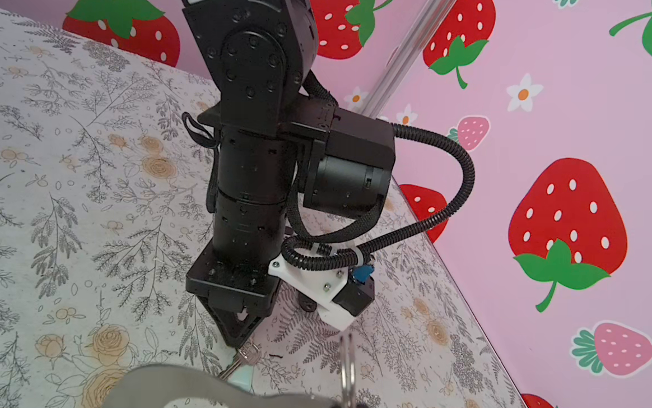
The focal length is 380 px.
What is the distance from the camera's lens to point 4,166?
1.254ft

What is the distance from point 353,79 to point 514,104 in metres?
0.363

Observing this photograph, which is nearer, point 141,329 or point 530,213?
point 141,329

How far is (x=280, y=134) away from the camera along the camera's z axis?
251 mm

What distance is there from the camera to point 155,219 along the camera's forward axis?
1.398 feet

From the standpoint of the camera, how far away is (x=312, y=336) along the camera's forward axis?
0.426 meters

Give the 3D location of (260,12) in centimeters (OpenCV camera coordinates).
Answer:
(-3.4, -9.5, 20.5)

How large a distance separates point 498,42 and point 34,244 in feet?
2.443

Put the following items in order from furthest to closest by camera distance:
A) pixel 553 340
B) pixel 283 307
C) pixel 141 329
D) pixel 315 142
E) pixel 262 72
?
pixel 553 340
pixel 283 307
pixel 141 329
pixel 315 142
pixel 262 72

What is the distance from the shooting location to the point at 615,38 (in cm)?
53.8

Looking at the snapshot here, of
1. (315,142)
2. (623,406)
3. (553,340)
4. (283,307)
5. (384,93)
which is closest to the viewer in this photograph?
(315,142)

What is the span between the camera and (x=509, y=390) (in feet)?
1.761

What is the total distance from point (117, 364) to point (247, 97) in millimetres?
233

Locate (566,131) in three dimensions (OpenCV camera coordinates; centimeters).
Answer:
(38.3, -10.7, 57.6)

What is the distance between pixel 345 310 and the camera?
0.320m

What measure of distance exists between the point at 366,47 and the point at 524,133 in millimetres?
381

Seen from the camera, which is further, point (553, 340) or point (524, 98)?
point (524, 98)

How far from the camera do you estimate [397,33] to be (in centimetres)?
82.9

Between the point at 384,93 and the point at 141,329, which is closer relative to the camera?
the point at 141,329

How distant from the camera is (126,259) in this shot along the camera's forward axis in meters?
0.378

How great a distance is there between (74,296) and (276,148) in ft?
0.727

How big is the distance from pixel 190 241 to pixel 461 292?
0.491 meters

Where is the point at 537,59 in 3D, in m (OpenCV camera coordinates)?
(0.364, -0.232, 0.628)
